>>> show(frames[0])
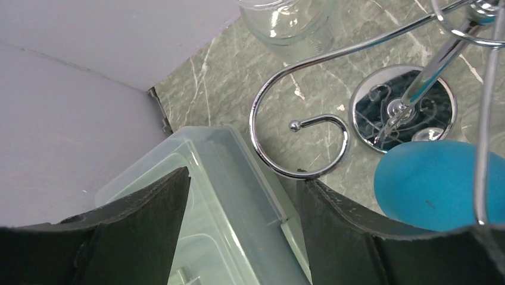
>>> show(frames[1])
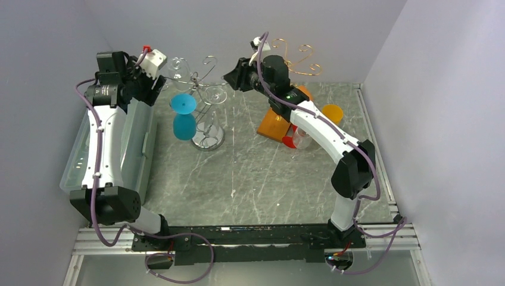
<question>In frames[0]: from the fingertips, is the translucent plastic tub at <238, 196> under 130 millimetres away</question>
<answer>no</answer>
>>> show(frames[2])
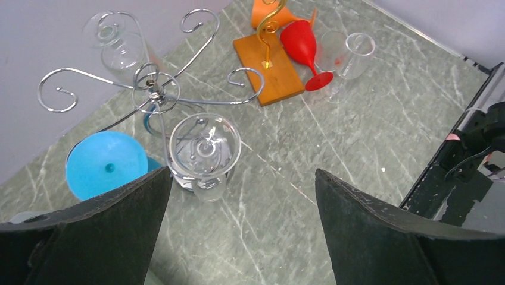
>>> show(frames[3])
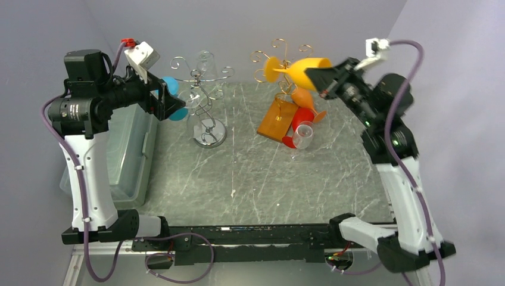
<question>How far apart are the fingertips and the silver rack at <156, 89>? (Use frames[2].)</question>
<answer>That's about 192 millimetres.</answer>
